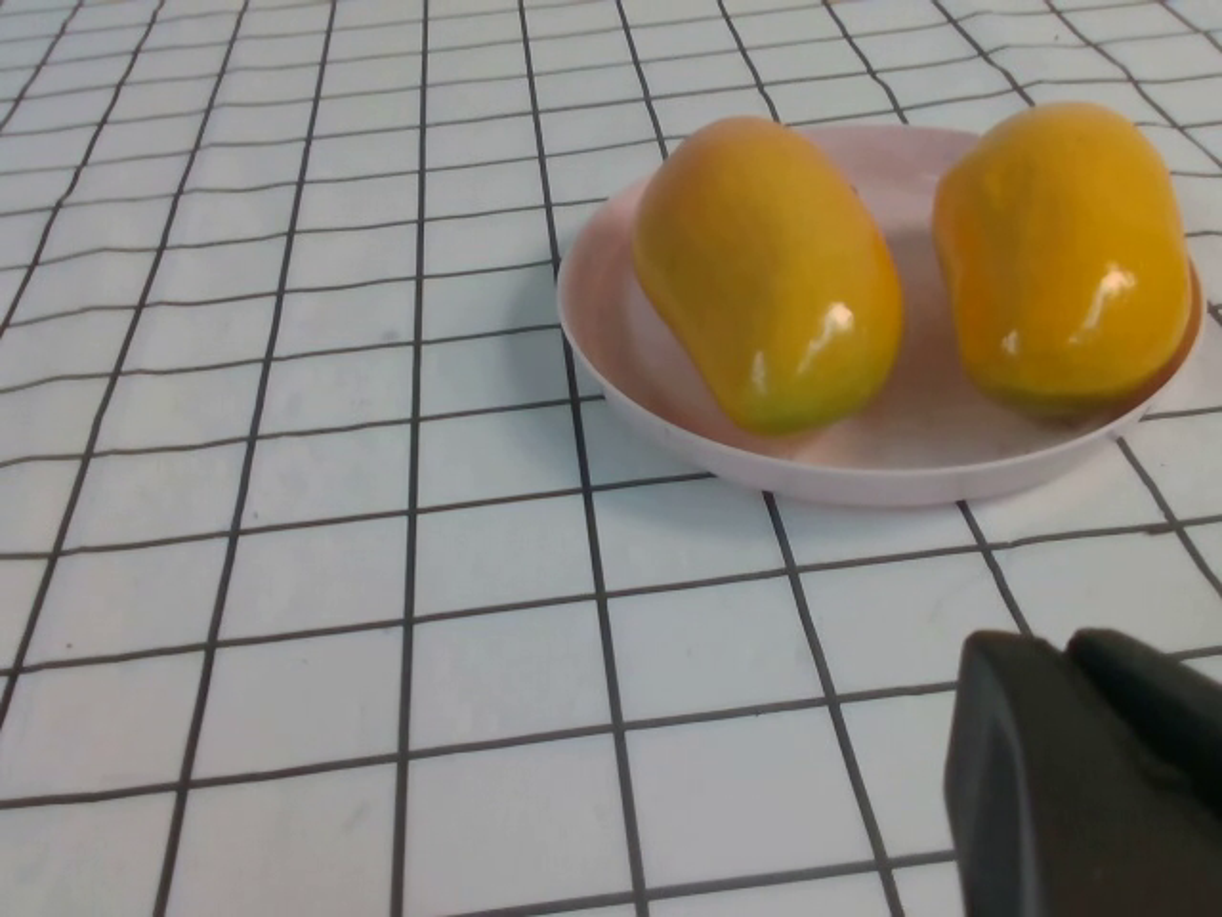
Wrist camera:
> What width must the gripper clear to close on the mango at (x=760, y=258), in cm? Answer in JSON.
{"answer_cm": 6.0}
